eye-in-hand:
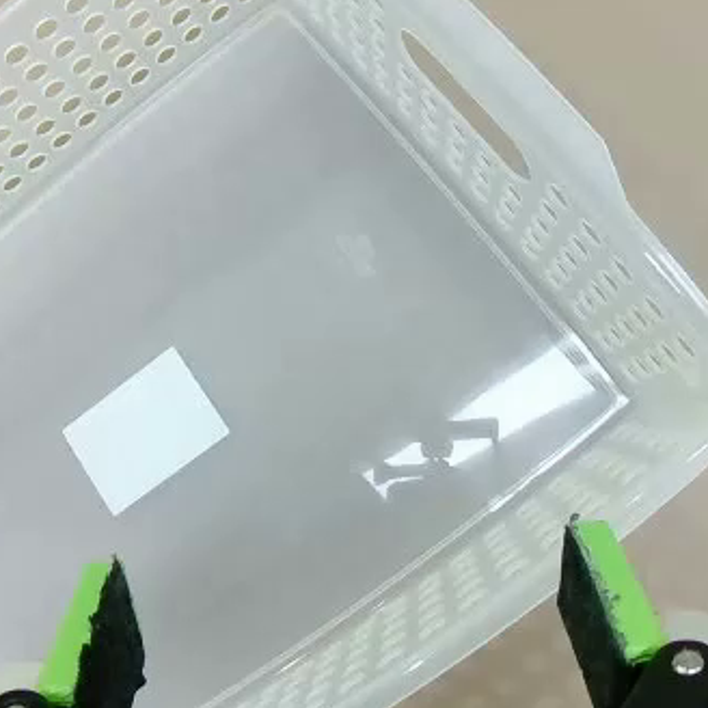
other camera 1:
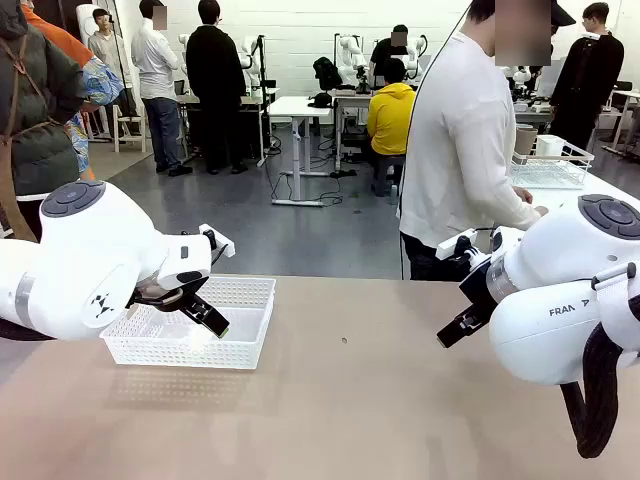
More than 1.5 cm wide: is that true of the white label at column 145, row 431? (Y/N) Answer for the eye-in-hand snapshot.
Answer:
Y
